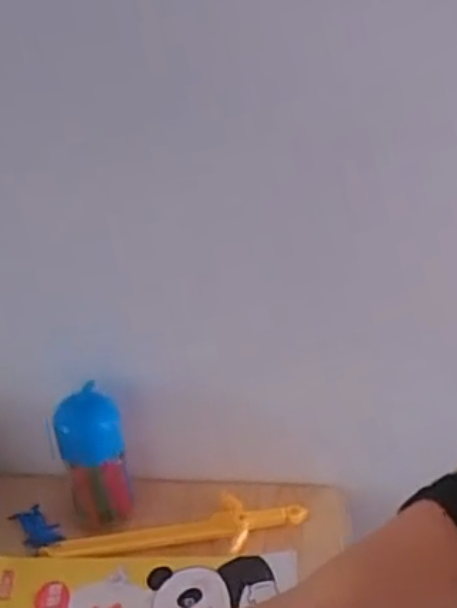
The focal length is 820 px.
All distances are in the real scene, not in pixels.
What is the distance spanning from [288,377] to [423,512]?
28.7cm

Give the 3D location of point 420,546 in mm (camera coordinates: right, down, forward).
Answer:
(87, 109, 357)

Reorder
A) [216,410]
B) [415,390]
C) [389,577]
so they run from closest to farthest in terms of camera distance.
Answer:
[389,577]
[415,390]
[216,410]

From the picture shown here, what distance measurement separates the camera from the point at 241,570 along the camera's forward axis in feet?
2.106

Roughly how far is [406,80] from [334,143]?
50 millimetres

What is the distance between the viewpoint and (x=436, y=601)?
36.2 cm

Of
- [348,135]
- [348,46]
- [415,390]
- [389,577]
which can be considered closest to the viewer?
[389,577]

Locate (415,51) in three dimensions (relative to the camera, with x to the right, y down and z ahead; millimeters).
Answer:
(87, -115, 406)

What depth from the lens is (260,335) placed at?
641mm

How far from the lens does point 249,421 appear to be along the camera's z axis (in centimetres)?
69.1

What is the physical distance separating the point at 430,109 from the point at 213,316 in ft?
0.810

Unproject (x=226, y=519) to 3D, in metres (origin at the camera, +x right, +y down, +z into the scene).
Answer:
(-0.002, 0.183, 0.677)

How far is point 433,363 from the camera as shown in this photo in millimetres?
594

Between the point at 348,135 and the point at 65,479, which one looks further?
the point at 65,479

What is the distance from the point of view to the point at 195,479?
0.722 m

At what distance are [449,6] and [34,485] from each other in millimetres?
510

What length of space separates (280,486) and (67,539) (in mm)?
192

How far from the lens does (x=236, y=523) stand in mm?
672

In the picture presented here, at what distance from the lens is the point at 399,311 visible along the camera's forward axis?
22.32 inches

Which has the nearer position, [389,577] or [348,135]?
[389,577]

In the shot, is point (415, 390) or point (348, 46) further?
point (415, 390)

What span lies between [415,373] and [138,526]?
266 mm

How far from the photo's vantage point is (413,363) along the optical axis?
59.4 centimetres
